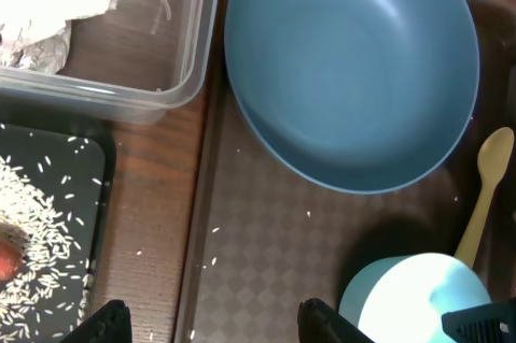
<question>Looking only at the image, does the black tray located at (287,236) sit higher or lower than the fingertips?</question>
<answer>Higher.</answer>
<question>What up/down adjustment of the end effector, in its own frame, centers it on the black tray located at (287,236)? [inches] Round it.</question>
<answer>Down by 3 inches.</answer>
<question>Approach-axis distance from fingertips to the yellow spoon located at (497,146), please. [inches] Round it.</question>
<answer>9 inches.</answer>
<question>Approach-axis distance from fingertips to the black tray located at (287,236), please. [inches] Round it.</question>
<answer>7 inches.</answer>
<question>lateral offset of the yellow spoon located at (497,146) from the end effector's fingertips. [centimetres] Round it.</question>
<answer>Right by 26 centimetres.</answer>
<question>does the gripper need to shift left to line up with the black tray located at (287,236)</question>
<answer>No.</answer>
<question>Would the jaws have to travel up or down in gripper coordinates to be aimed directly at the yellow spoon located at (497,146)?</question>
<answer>Down.</answer>
